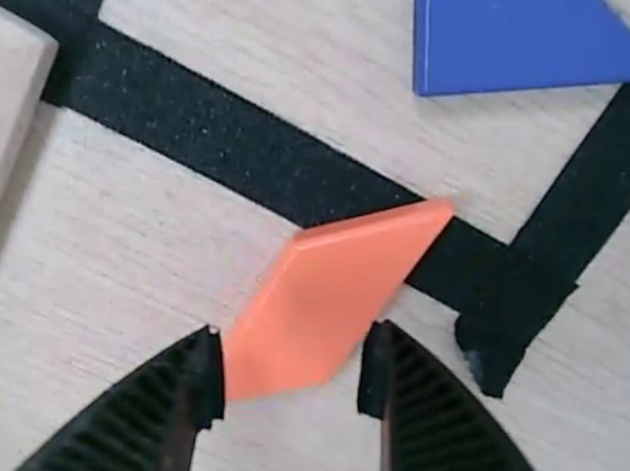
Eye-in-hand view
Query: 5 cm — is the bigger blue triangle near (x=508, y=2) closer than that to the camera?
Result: no
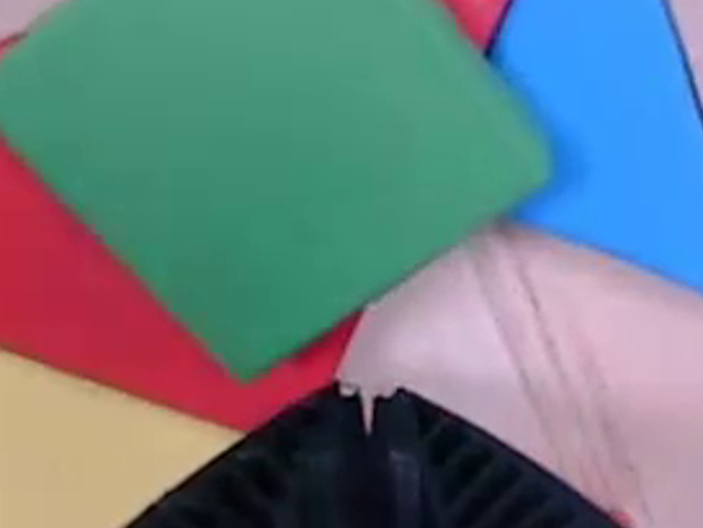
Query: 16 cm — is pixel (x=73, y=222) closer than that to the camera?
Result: yes
